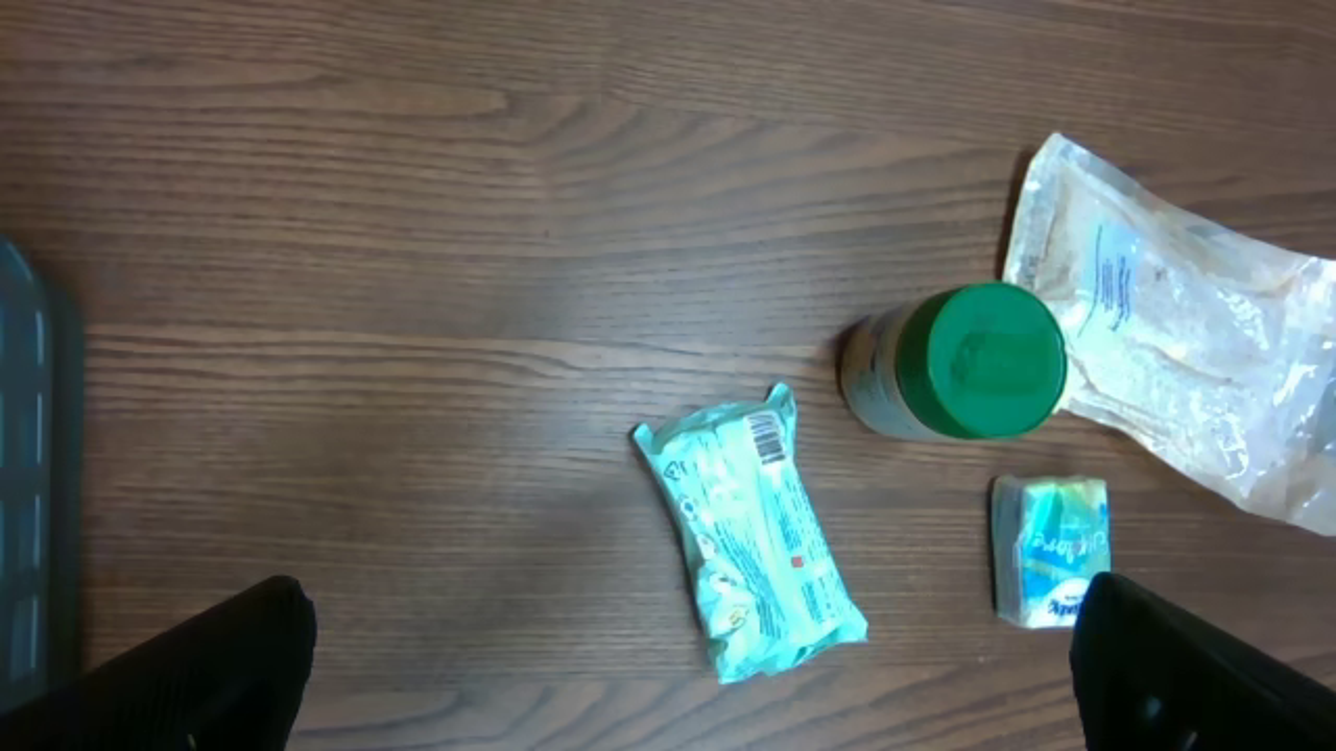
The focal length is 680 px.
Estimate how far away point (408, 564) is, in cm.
30.8
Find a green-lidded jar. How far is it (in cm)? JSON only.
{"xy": [952, 364], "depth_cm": 27.5}
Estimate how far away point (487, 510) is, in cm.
31.6
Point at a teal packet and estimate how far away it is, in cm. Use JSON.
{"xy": [777, 612], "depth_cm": 31.0}
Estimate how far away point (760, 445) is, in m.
0.319
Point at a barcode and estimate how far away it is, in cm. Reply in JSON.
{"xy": [762, 424], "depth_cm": 32.2}
